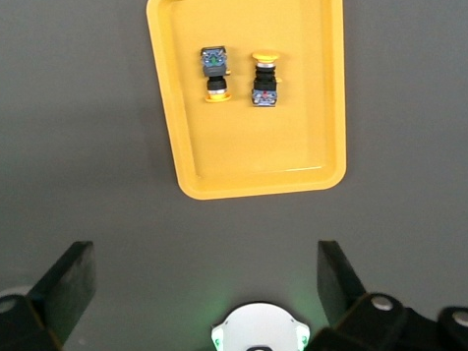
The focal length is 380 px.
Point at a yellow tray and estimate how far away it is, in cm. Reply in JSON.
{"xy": [241, 162], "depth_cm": 62.4}
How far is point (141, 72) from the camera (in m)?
0.582
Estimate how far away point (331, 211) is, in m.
0.647
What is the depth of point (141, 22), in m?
0.556
